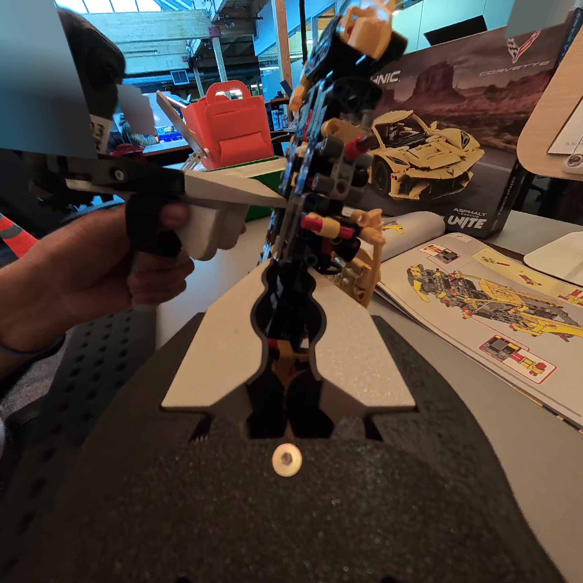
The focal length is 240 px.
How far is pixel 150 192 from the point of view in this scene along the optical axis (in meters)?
0.15

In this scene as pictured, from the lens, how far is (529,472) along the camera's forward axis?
0.540 feet

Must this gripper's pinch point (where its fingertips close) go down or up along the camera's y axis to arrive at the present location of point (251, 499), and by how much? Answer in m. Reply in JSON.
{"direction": "down", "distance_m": 0.053}

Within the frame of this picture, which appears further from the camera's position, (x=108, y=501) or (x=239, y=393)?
(x=239, y=393)

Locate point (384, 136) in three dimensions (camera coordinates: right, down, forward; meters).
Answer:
(0.179, -0.299, 0.473)

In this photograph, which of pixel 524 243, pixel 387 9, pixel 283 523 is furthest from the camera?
pixel 524 243

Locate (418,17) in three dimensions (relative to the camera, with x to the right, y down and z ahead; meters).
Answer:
(1.828, -3.951, 3.526)

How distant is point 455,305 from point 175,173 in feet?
1.03

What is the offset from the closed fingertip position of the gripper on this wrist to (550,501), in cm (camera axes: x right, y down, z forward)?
(16.2, 14.6, 0.0)

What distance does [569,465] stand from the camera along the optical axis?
165 millimetres

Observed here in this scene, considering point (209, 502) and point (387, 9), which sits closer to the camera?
point (209, 502)

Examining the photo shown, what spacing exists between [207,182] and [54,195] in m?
0.13

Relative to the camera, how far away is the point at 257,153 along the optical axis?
1060 millimetres

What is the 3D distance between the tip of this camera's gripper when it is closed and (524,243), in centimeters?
44.0

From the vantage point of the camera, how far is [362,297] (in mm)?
134

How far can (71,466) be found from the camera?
0.18 metres

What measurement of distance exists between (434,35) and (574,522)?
7.012ft

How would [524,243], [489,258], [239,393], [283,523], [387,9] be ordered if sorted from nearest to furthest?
[283,523]
[239,393]
[387,9]
[489,258]
[524,243]

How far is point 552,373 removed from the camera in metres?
0.21

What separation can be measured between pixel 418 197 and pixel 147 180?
1.545 feet

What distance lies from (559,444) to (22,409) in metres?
0.54

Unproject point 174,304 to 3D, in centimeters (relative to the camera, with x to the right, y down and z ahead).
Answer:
(-17.6, 1.9, 36.9)

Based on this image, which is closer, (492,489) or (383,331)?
(492,489)

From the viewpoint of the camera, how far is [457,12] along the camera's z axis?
316.5 cm

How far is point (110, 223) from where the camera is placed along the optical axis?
16.6cm

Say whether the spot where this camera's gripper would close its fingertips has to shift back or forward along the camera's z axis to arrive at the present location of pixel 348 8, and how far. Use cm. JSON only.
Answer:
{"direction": "back", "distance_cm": 5.8}

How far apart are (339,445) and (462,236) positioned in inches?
17.02
